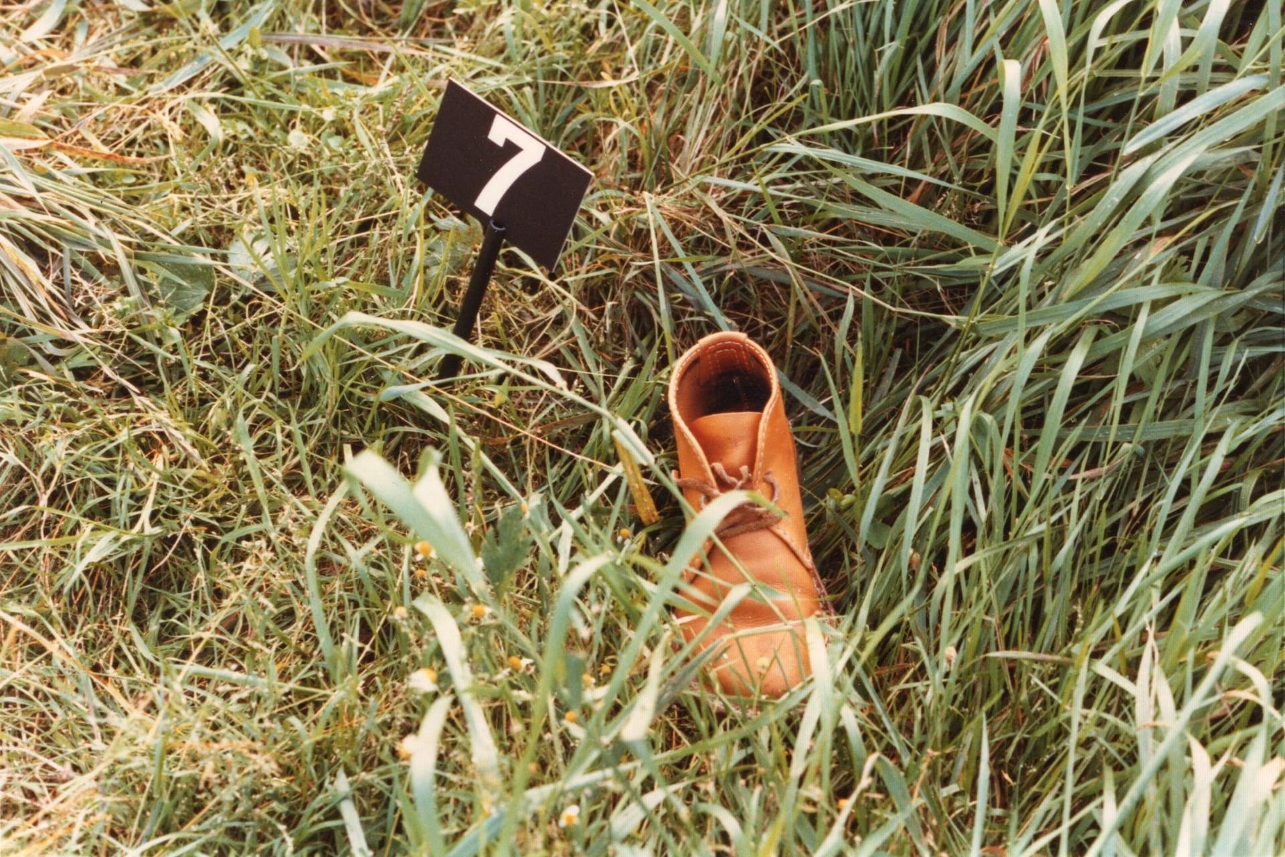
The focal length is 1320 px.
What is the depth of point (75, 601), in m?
0.954
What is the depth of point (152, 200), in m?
1.098
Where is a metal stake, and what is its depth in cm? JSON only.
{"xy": [473, 296], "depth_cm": 94.5}
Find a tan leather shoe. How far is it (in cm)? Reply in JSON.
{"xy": [749, 536], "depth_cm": 94.8}
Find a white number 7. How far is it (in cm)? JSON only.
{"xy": [512, 165], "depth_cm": 89.5}
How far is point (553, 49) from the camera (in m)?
1.118
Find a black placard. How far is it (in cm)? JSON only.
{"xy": [502, 174], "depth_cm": 89.9}
